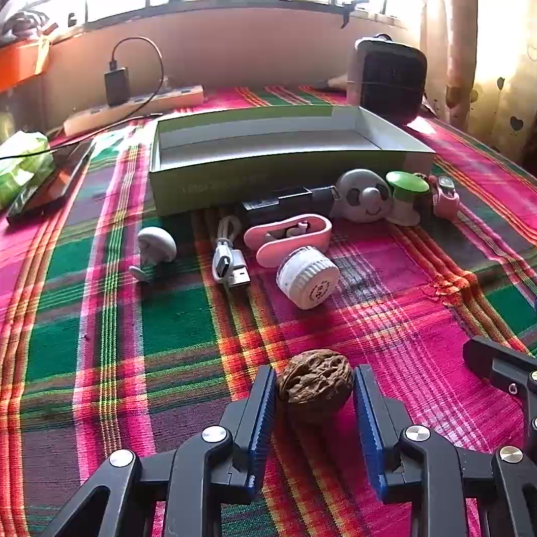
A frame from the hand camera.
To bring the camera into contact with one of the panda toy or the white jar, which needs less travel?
the white jar
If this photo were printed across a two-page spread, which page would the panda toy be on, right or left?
right
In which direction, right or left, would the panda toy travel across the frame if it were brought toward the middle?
left
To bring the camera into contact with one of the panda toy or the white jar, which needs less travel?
the white jar
